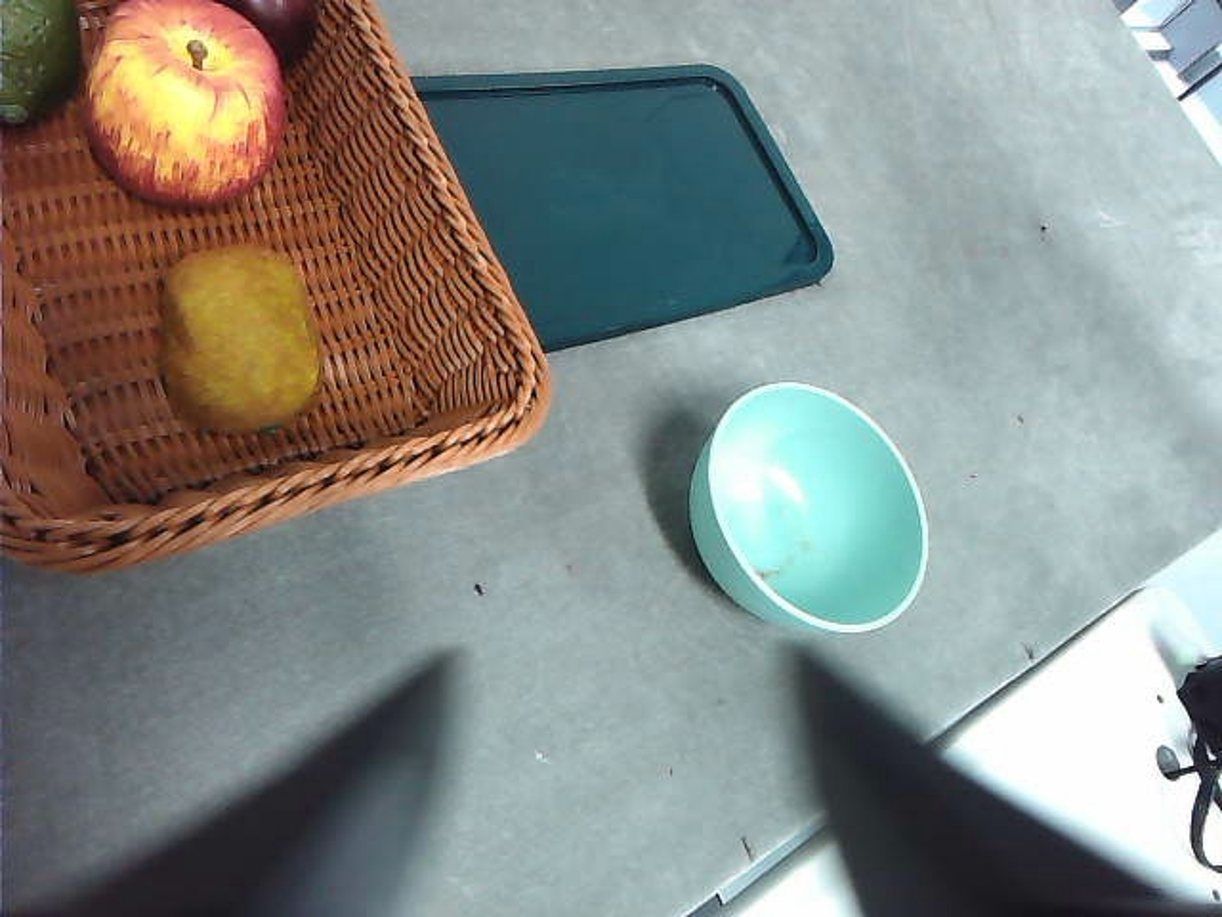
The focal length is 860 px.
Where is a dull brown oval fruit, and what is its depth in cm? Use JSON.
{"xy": [239, 342], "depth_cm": 30.2}
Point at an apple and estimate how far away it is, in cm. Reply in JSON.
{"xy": [188, 100], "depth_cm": 30.8}
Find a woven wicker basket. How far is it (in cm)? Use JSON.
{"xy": [432, 304], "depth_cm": 36.8}
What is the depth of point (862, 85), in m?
0.64
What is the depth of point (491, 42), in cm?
49.2
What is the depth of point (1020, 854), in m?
0.07
